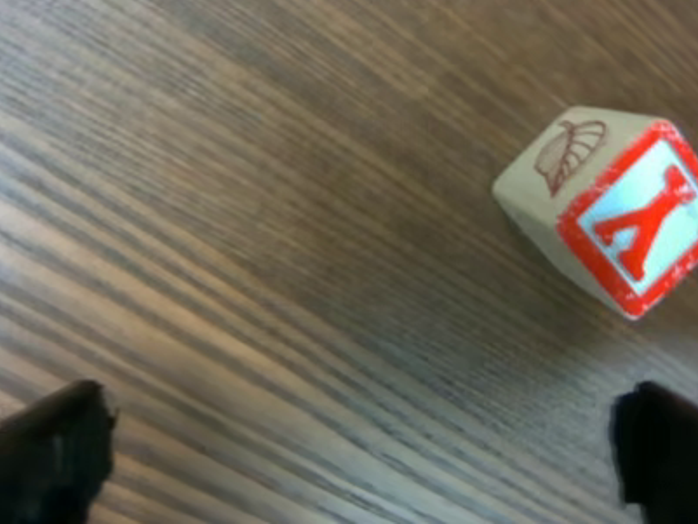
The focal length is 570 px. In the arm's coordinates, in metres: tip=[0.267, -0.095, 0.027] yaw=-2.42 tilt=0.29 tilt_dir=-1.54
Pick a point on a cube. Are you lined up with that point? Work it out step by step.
Cube: at (606, 192)
Going straight down, the gripper lands at: (339, 318)
Offset right in the image: about 0.045 m
Offset up in the image: about 0.035 m
Image right, in the arm's axes = (cos(yaw), sin(yaw)) = (cos(-2.42), sin(-2.42)) = (-0.751, -0.661)
Image up, in the arm's axes = (-sin(yaw), cos(yaw)) = (0.661, -0.751)
Move = offset right * image right + offset up * image up = 0.045 * (-0.751, -0.661) + 0.035 * (0.661, -0.751) = (-0.011, -0.056) m
Goal = tip + move = (0.267, -0.095) + (-0.011, -0.056) = (0.256, -0.151) m
Distance to move = sqrt((-0.011)^2 + (-0.056)^2) = 0.057 m
Lined up (within 0.02 m)? 0.057 >= 0.02, so no
